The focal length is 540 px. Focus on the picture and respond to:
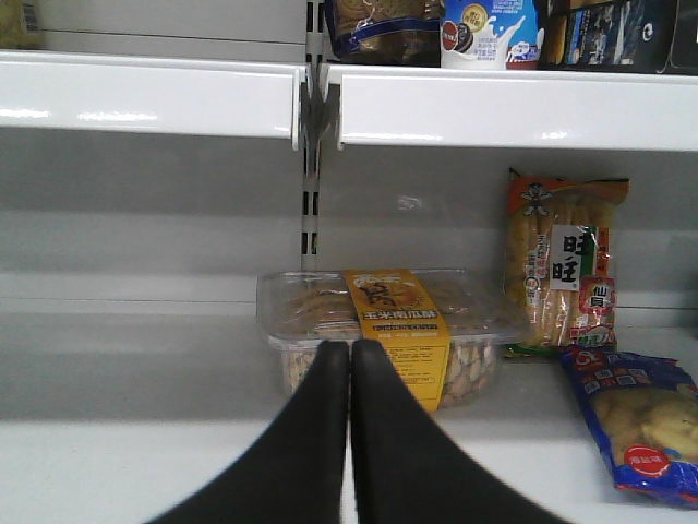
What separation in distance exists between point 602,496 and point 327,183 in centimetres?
39.5

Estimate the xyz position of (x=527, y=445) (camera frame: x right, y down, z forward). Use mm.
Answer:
(151, 167, 454)

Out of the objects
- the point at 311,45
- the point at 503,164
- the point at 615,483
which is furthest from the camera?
the point at 503,164

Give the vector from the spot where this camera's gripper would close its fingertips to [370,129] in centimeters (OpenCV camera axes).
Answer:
(0.9, -7.9, 10.0)

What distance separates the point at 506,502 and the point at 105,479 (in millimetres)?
422

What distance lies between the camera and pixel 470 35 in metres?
0.35

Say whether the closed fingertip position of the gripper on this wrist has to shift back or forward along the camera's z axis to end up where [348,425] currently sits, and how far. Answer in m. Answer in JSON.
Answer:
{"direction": "back", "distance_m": 0.020}

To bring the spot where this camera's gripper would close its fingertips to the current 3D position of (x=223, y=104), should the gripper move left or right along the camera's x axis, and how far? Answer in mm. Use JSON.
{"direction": "left", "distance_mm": 56}

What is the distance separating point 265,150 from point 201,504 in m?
0.56

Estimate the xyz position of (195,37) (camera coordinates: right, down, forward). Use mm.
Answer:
(-158, -219, 557)

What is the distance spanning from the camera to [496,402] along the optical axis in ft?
1.68

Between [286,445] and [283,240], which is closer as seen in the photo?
[286,445]

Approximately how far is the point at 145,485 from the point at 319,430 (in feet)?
1.26

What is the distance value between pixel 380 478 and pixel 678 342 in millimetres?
690

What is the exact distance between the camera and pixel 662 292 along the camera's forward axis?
26.79 inches

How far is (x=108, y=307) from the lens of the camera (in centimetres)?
65.1

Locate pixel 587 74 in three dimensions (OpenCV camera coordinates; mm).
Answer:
(101, -74, 228)

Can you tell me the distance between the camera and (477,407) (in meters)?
0.50

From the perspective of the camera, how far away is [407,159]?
1.989ft

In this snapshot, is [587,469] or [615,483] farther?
[587,469]

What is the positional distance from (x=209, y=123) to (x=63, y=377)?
0.41 meters

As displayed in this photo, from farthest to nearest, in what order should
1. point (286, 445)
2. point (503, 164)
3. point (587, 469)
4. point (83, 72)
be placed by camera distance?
point (503, 164)
point (587, 469)
point (83, 72)
point (286, 445)

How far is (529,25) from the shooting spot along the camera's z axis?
1.133 ft

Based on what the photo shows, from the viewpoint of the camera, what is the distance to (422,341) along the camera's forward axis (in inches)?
17.31

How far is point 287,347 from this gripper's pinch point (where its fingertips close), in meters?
0.33

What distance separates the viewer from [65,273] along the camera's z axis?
0.64 m

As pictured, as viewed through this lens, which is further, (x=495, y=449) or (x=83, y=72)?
(x=495, y=449)
